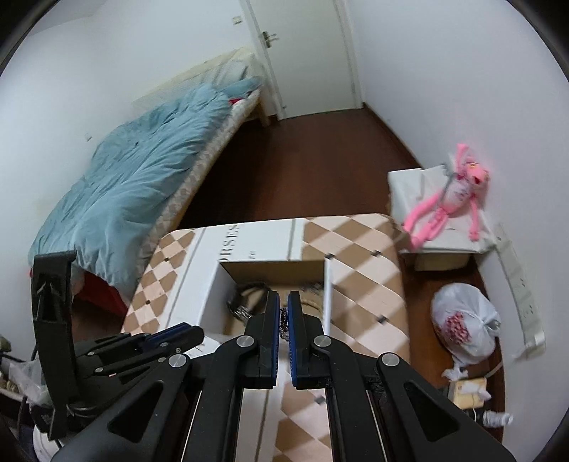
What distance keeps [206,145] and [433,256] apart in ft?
3.503

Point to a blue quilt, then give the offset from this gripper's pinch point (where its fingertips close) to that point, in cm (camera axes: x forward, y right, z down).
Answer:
(135, 178), offset (46.2, -49.5, -24.9)

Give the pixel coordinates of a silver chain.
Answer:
(283, 322)

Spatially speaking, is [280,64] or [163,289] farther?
[280,64]

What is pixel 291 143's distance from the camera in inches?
67.12

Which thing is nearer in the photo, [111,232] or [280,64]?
[111,232]

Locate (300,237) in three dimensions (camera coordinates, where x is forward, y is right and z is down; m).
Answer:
(0.434, 0.034, -0.008)

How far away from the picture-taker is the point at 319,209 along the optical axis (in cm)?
113.1

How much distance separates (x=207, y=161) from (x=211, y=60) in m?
1.625

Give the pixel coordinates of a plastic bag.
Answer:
[466,327]

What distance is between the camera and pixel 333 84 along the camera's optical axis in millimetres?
1809

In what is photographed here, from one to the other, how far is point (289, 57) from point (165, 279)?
2260 mm

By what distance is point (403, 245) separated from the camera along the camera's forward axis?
0.505 m

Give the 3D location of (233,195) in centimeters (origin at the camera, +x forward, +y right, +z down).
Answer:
(140.3, -32.6, -30.7)

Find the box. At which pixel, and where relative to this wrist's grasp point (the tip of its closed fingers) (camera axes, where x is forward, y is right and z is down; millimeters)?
(329,291), offset (140, 57, 27)

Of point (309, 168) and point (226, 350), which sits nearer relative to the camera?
point (226, 350)

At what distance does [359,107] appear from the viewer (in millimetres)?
1988

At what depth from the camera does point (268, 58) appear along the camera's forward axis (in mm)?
1614

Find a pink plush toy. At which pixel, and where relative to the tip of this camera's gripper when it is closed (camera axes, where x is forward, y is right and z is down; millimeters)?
[448, 203], offset (484, 592, -175)

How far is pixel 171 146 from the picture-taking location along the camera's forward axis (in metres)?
0.741

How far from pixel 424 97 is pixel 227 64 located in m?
1.807

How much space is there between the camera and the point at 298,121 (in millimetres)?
2047
